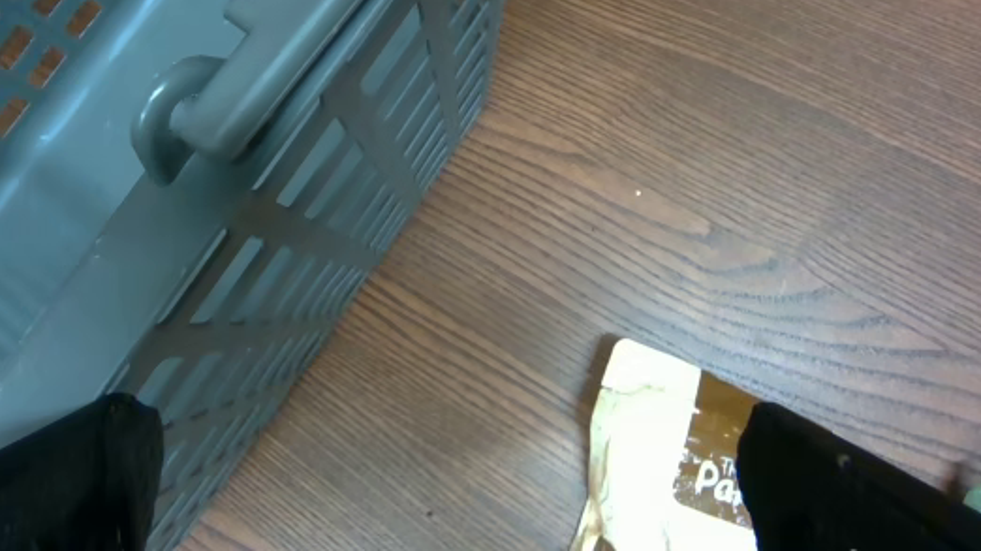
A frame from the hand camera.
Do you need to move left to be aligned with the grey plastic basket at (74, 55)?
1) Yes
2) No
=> 1
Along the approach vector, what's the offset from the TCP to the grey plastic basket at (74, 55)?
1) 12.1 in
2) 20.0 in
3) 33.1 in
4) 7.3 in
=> 1
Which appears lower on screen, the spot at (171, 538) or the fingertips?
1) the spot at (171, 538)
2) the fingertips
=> 1
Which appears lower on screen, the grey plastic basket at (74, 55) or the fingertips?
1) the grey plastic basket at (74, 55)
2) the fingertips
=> 2
